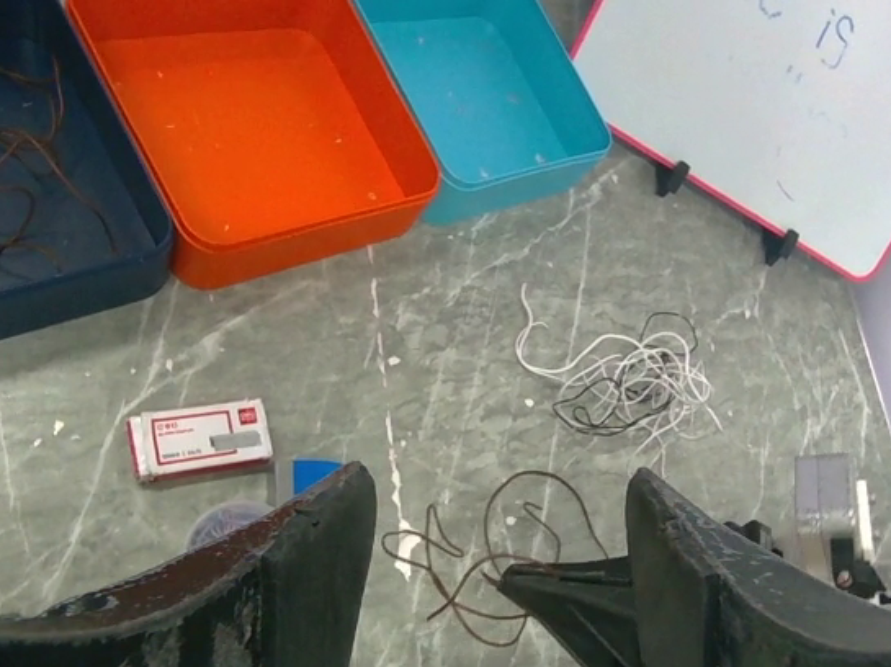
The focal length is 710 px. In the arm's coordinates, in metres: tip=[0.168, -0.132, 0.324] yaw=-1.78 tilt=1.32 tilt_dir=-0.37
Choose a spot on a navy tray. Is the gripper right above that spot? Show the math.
Navy tray: pixel (41, 293)
Where the gripper would land: (221, 603)
Offset right in the image ≈ -0.120 m
Offset up in the image ≈ 0.140 m
Image right, in the arm's axes = (cos(yaw), sin(yaw)) = (cos(-1.78), sin(-1.78)) = (-0.208, -0.978)
Image up, in the arm's axes = (-sin(yaw), cos(yaw)) = (0.978, -0.208)
Move = offset right × image right + offset up × image up = -0.120 × (-0.208, -0.978) + 0.140 × (0.978, -0.208) = (0.162, 0.088) m
Target = tip + move = (0.168, -0.132) + (0.162, 0.088) = (0.330, -0.044) m
Distance to move = √(0.162² + 0.088²) = 0.184 m
Lined up (within 0.02 m)? 0.184 ≥ 0.02, so no
